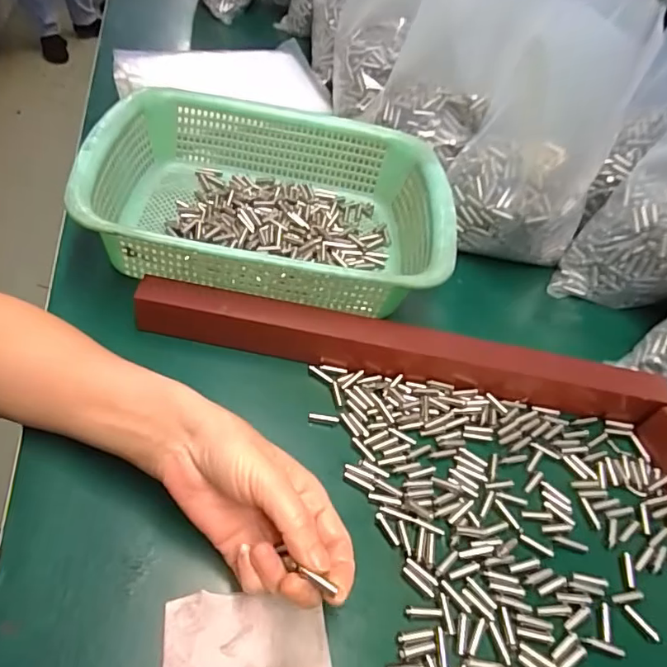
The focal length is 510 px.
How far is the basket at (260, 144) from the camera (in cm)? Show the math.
Opposite edges: (70, 173), (456, 237)
Actual span ~ 34.7 cm
Span in pixels = sqrt((456 - 70)**2 + (237 - 173)**2) = 391 px
Distance from the camera = focal length * actual span / span in pixels = 510 * 34.7 / 391 = 45.3 cm
